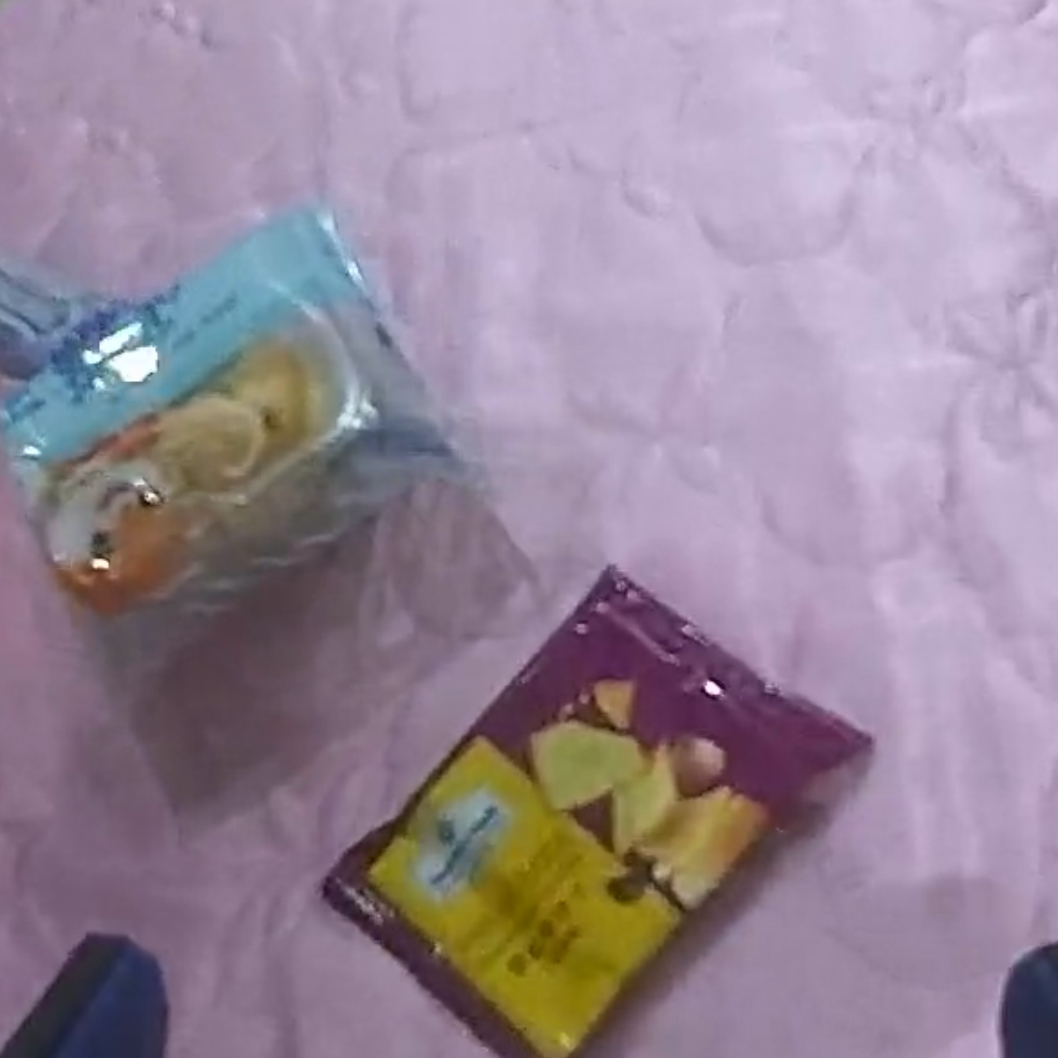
Along its longest axis, the small purple packet measures 7.4 cm.
